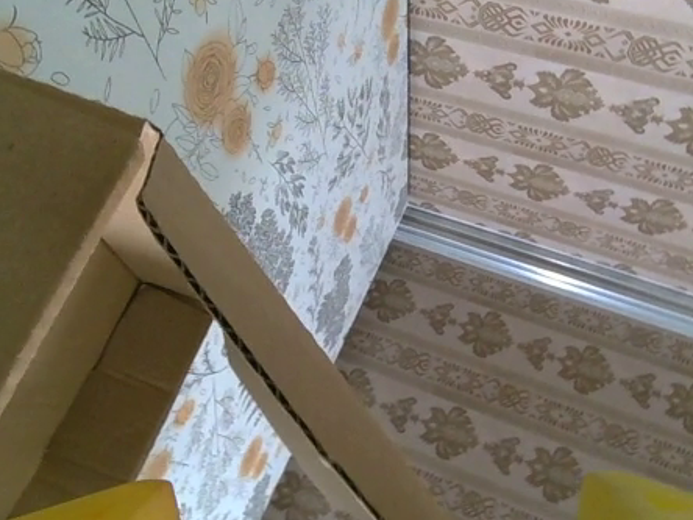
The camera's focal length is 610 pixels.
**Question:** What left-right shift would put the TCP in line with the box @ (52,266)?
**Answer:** 6cm left.

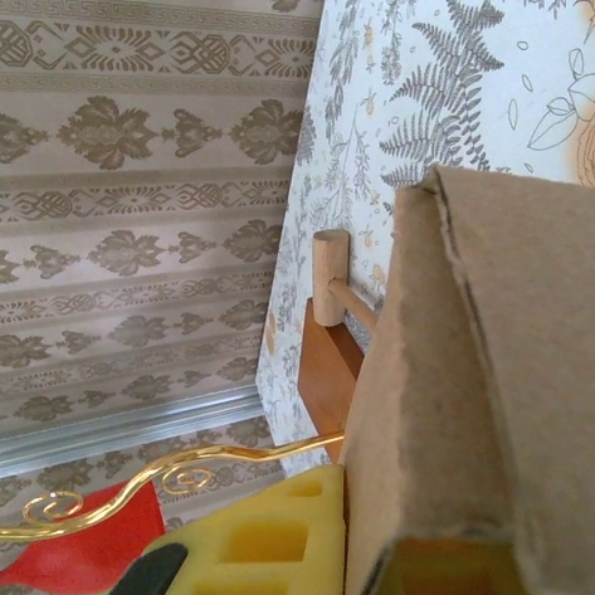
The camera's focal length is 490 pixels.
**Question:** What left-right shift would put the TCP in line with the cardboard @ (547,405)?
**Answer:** 2cm right.

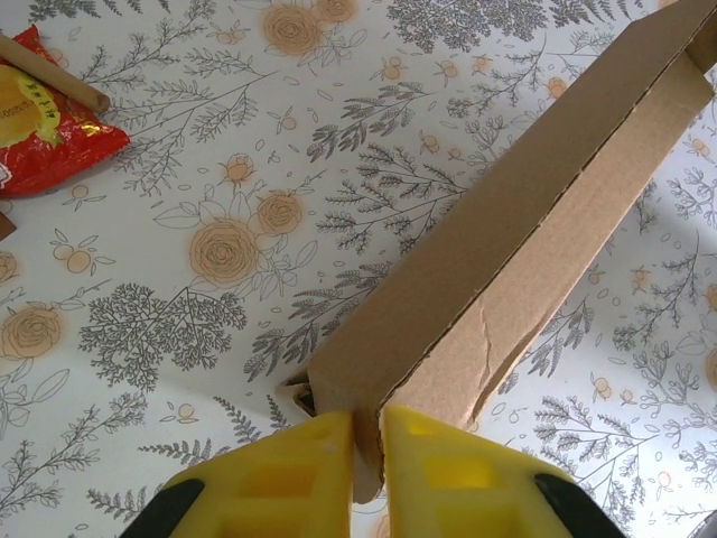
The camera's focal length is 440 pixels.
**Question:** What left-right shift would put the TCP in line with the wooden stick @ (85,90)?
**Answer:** 16cm left.

